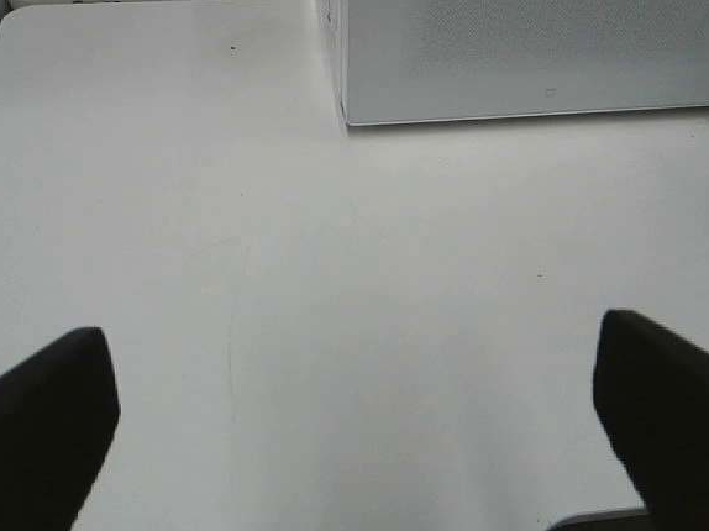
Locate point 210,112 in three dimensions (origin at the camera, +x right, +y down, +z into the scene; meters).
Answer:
(-0.136, -0.144, 0.569)

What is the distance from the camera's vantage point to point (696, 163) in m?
0.533

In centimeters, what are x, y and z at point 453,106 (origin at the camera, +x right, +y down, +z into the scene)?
(8.9, -14.2, 53.8)

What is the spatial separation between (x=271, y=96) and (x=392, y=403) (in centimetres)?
33.2

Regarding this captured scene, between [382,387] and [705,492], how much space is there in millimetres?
316

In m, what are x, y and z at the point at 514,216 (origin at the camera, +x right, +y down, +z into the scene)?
(0.130, -0.040, 0.494)

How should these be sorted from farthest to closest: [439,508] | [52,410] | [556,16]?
[556,16]
[439,508]
[52,410]

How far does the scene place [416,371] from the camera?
409mm

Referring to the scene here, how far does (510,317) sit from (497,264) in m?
0.047

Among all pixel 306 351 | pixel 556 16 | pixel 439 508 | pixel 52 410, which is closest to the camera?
pixel 52 410

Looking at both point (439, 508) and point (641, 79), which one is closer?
point (439, 508)

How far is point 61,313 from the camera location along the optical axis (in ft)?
1.423

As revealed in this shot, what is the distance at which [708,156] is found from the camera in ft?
1.772

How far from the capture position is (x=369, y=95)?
0.519 metres

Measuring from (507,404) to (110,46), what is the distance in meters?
0.530

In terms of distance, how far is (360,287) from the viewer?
1.476 feet

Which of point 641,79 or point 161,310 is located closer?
point 161,310

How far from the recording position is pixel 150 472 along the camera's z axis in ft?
1.208

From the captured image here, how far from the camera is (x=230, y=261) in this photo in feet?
1.517

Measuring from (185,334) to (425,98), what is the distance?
0.928 feet

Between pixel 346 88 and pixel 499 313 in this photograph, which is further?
pixel 346 88

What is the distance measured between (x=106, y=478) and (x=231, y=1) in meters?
0.536

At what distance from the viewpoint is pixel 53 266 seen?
0.458m
